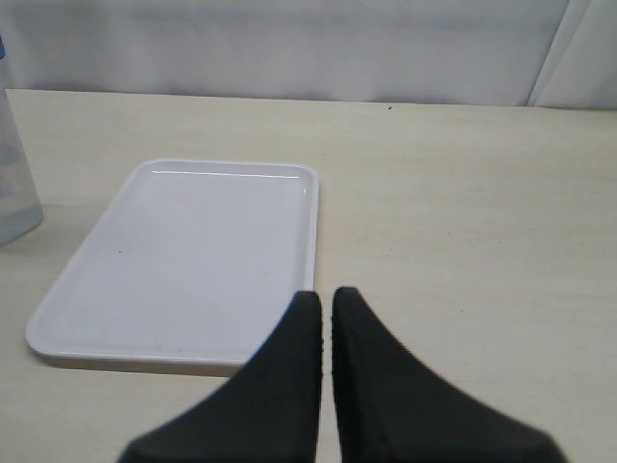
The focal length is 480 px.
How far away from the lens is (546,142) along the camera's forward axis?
63.0 centimetres

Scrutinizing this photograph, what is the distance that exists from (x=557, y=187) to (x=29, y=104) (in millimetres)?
696

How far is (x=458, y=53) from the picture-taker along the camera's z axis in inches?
26.14

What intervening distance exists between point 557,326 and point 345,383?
0.342m

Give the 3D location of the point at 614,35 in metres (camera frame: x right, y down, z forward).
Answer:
(0.411, -0.264, 0.635)

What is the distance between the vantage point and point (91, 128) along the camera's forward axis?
61.7 centimetres

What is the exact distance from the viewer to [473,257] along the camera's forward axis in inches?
17.23

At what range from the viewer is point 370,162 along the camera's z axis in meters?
0.571

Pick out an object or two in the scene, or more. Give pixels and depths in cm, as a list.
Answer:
- white tray [193, 251]: 42.6 cm

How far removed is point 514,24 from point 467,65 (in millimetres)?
76

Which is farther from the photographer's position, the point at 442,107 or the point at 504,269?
the point at 442,107

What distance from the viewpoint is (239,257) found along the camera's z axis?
42.2 cm

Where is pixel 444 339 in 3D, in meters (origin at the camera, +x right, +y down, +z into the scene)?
(0.101, 0.080, 0.361)

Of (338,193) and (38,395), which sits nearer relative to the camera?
(38,395)

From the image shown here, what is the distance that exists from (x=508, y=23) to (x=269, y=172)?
1.286 ft

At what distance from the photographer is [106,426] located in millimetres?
299

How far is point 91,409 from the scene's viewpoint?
30.7cm

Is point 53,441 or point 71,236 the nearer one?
point 53,441
